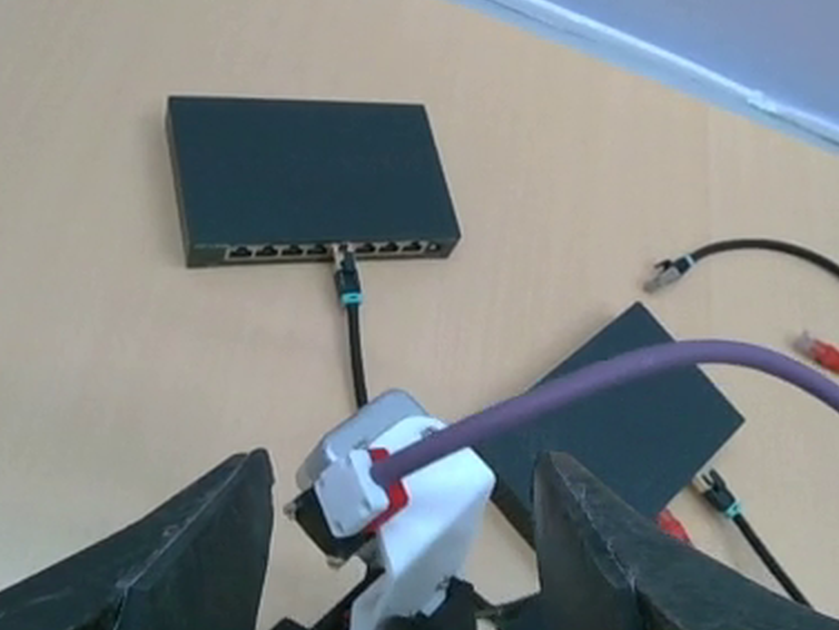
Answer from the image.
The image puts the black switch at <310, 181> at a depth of 0.50 m.
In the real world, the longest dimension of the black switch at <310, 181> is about 0.16 m.
